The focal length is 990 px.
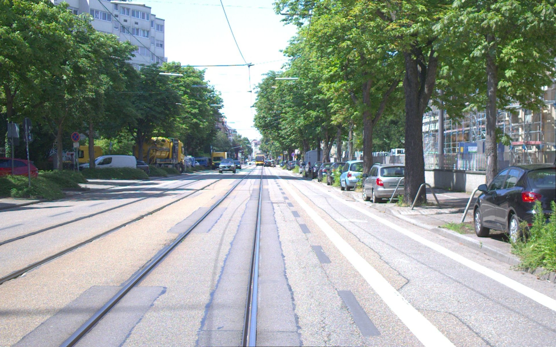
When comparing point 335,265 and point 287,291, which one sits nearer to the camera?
point 287,291

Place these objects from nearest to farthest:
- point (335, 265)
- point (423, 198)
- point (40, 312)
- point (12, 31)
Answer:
point (40, 312), point (335, 265), point (423, 198), point (12, 31)

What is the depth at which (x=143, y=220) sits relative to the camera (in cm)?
2367

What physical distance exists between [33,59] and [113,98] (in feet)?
71.1

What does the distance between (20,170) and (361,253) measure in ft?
98.9

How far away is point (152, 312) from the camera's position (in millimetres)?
9797

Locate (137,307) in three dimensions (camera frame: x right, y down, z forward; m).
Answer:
(-1.40, 1.38, 10.03)

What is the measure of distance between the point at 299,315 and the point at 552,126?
148 ft

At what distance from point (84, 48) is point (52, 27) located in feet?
6.04

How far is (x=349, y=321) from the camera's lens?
9.18m

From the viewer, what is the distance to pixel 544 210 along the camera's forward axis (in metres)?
14.7

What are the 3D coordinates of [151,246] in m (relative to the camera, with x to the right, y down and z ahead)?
(-2.11, 1.29, 16.79)

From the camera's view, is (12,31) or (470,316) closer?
(470,316)

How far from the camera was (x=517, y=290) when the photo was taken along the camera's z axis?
12110mm

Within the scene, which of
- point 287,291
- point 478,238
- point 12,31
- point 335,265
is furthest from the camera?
point 12,31

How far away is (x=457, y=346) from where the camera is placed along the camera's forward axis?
818cm

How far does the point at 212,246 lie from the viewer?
17.0 meters

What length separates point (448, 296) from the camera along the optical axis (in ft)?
37.0

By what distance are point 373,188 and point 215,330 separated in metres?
31.3

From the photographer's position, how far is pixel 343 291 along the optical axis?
11.3 m

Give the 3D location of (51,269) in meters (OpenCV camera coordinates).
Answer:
(-2.99, 1.33, 13.24)

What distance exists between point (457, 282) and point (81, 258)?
5607 millimetres

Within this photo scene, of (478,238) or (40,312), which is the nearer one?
(40,312)
